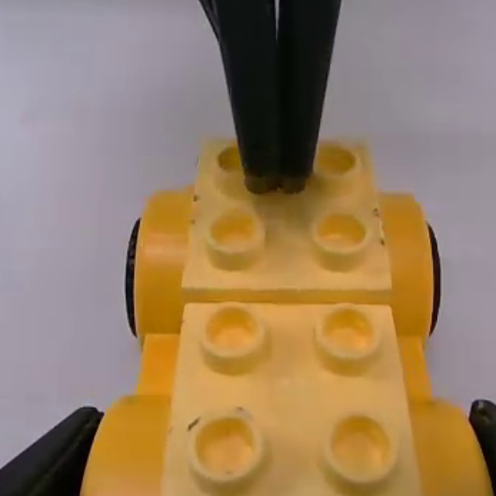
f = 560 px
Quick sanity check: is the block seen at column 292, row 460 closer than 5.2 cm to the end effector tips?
yes
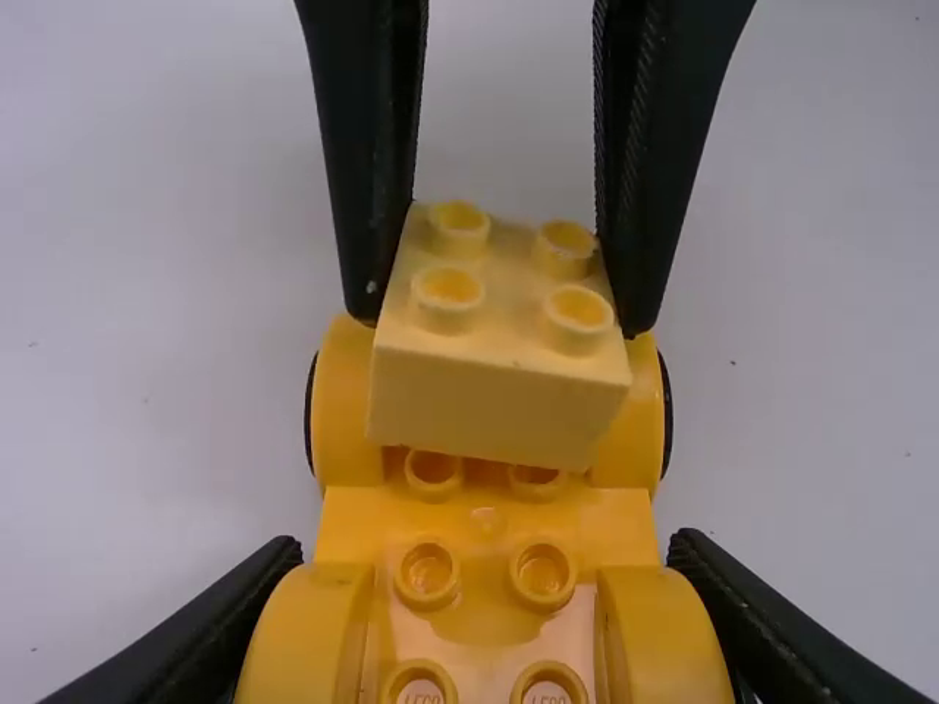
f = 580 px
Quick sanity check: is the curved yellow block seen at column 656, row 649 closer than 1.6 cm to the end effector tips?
no
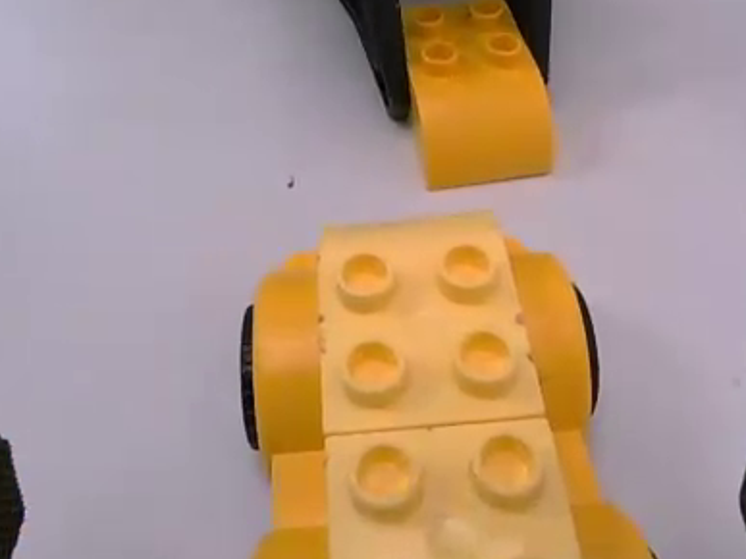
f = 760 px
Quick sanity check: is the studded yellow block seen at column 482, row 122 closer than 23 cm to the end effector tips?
yes
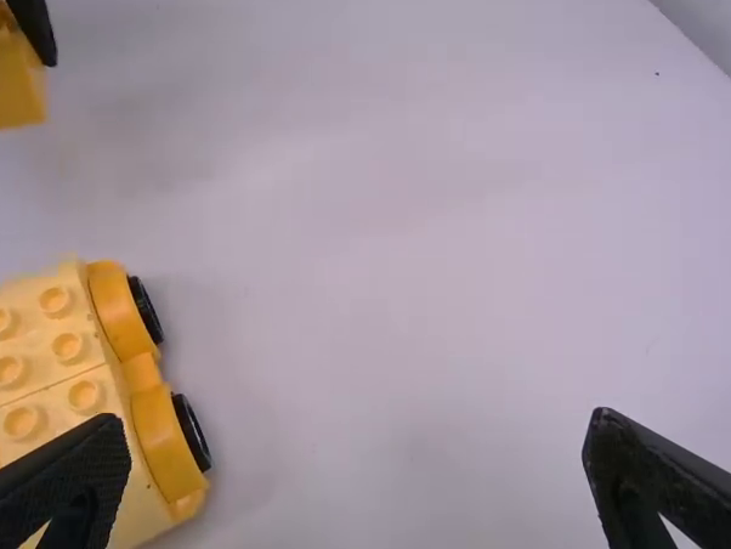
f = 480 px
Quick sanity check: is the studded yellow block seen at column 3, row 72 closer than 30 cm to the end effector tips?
yes
